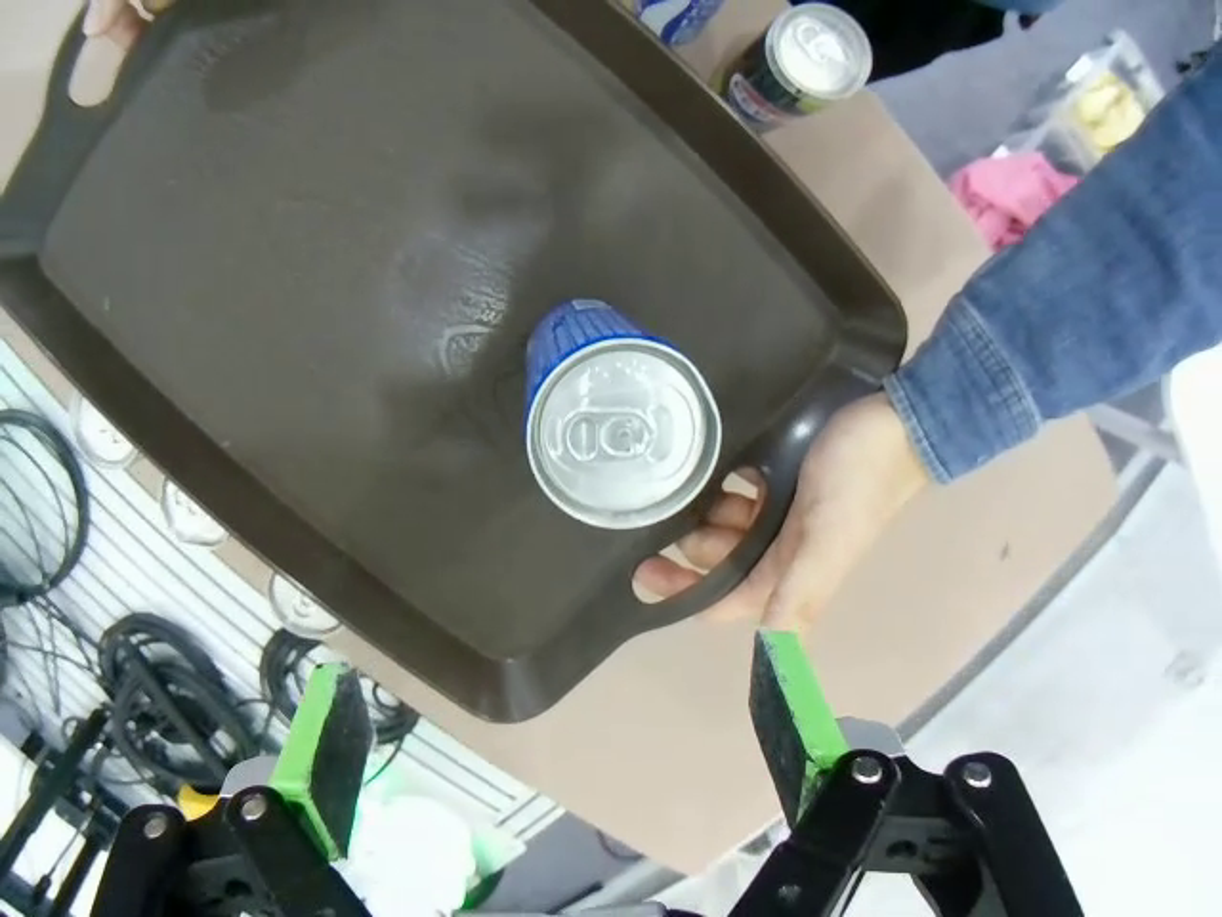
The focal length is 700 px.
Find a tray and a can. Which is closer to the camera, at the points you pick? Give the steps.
Tray: pixel (291, 256), depth ≈ 28.3 cm
Can: pixel (621, 411), depth ≈ 18.0 cm
Compare the depths: 18.0 < 28.3
Closer to the camera: can
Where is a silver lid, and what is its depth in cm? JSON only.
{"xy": [821, 56], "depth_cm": 29.6}
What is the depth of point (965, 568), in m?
0.561
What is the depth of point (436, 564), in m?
0.350
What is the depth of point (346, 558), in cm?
34.0
